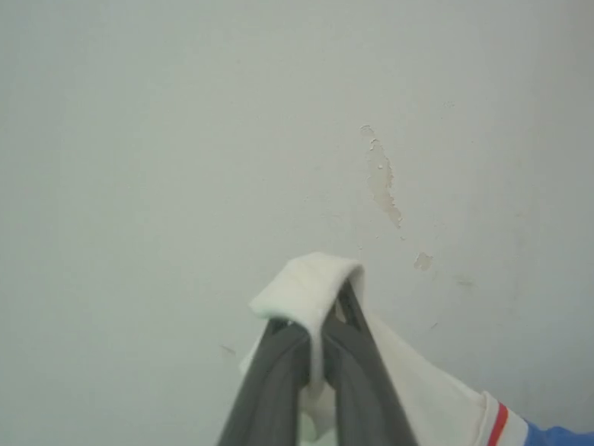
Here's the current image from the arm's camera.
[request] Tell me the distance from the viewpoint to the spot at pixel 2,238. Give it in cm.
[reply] Approximately 34 cm
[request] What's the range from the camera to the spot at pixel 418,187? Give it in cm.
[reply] Approximately 35 cm
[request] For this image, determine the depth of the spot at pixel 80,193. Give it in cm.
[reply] Approximately 34 cm
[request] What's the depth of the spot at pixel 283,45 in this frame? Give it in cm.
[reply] Approximately 34 cm
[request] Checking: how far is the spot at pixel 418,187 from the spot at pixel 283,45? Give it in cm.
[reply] Approximately 18 cm
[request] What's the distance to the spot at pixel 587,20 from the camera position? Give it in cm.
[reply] Approximately 35 cm
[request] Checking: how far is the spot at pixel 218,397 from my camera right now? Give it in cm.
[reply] Approximately 35 cm
